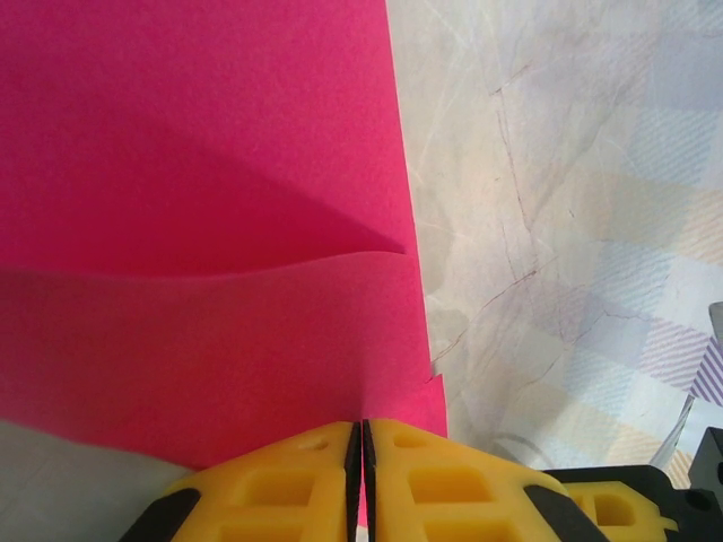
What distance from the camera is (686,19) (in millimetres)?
149

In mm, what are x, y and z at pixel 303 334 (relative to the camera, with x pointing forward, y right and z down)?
(75, -9, 11)

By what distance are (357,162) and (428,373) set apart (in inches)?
2.18

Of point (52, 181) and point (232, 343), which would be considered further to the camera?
point (232, 343)

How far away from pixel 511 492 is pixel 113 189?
6.4cm

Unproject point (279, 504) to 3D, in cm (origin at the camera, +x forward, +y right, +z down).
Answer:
(6.9, -1.2, 3.6)

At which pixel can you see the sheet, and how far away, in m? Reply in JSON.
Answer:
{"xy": [205, 168], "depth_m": 0.056}

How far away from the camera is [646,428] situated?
38.5cm

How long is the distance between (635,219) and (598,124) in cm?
7.1

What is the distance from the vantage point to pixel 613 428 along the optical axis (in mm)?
285

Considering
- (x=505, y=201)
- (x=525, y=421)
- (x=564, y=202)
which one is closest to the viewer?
(x=505, y=201)

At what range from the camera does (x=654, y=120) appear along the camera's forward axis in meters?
0.160

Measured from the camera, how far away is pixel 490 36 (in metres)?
0.085

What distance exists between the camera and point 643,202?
0.592 feet

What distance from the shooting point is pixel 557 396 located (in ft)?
0.599

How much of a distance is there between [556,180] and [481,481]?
0.087 m

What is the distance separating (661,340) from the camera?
0.302 m

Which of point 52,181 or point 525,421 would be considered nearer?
point 52,181
